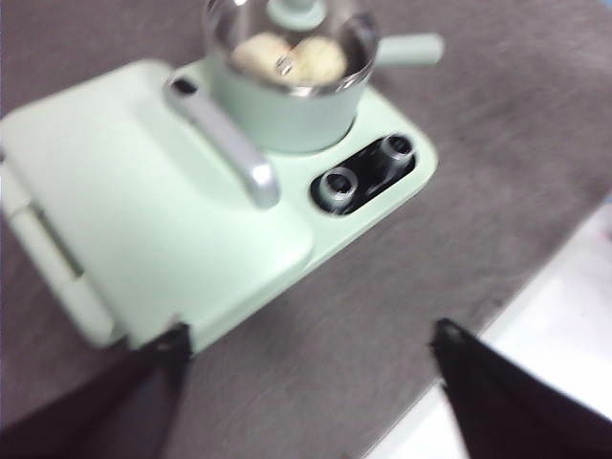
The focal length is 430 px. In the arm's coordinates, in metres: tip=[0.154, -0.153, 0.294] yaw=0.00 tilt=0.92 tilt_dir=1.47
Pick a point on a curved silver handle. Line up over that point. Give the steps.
Curved silver handle: pixel (189, 100)
Going straight down, the gripper lands at: (272, 443)
Offset right in the image ≈ -0.085 m
Offset up in the image ≈ 0.238 m
Image right, in the arm's axes = (cos(yaw), sin(yaw)) = (cos(0.00), sin(0.00)) = (1.000, 0.000)
Image up, in the arm's axes = (-sin(yaw), cos(yaw)) = (0.000, 1.000)
Move = offset right · image right + offset up · image up = -0.085 · (1.000, 0.000) + 0.238 · (0.000, 1.000) = (-0.085, 0.238) m
New position = tip + move = (0.154, -0.153) + (-0.085, 0.238) = (0.069, 0.085) m
Length of the move = √((-0.085)² + 0.238²) = 0.253 m
Lined up before moving (within 0.02 m)? 0.253 ≥ 0.02, so no
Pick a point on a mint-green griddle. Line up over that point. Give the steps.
Mint-green griddle: pixel (145, 233)
Going straight down, the gripper lands at: (272, 443)
Offset right in the image ≈ -0.108 m
Offset up in the image ≈ 0.134 m
Image right, in the arm's axes = (cos(yaw), sin(yaw)) = (cos(0.00), sin(0.00)) = (1.000, 0.000)
Image up, in the arm's axes = (-sin(yaw), cos(yaw)) = (0.000, 1.000)
Move = offset right · image right + offset up · image up = -0.108 · (1.000, 0.000) + 0.134 · (0.000, 1.000) = (-0.108, 0.134) m
New position = tip + move = (0.154, -0.153) + (-0.108, 0.134) = (0.046, -0.019) m
Length of the move = √((-0.108)² + 0.134²) = 0.172 m
Lined up before moving (within 0.02 m)? 0.172 ≥ 0.02, so no
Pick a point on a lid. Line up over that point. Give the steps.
Lid: pixel (302, 48)
Going straight down, the gripper lands at: (272, 443)
Offset right in the image ≈ 0.006 m
Offset up in the image ≈ 0.299 m
Image right, in the arm's axes = (cos(yaw), sin(yaw)) = (cos(0.00), sin(0.00)) = (1.000, 0.000)
Image up, in the arm's axes = (-sin(yaw), cos(yaw)) = (0.000, 1.000)
Move = offset right · image right + offset up · image up = 0.006 · (1.000, 0.000) + 0.299 · (0.000, 1.000) = (0.006, 0.299) m
New position = tip + move = (0.154, -0.153) + (0.006, 0.299) = (0.160, 0.146) m
Length of the move = √(0.006² + 0.299²) = 0.299 m
Lined up before moving (within 0.02 m)? 0.299 ≥ 0.02, so no
